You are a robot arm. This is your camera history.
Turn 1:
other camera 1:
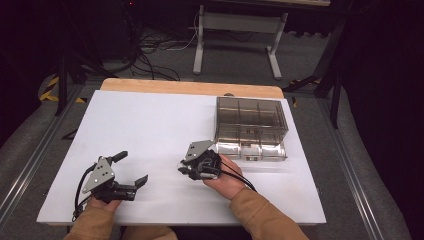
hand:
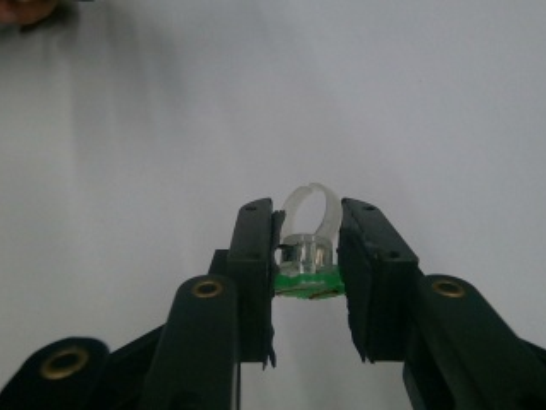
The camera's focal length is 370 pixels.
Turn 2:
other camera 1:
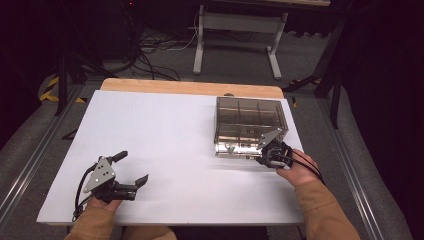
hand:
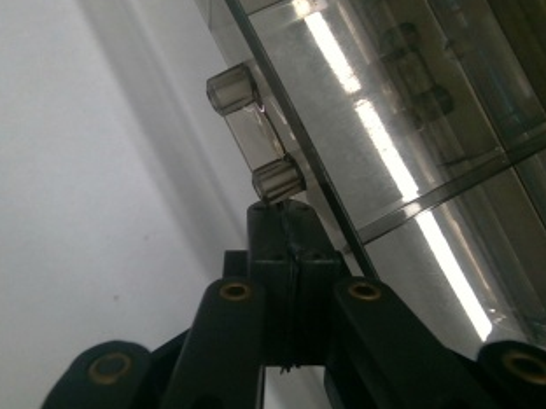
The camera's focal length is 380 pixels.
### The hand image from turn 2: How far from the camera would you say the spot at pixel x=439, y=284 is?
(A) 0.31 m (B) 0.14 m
(B) 0.14 m

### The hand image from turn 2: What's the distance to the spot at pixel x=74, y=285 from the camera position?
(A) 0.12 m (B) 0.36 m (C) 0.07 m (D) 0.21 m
(A) 0.12 m

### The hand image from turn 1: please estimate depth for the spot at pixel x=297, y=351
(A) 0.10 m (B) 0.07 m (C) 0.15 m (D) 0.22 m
(C) 0.15 m

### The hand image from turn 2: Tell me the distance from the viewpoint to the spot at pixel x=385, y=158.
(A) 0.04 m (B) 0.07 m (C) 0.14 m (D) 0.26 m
(C) 0.14 m

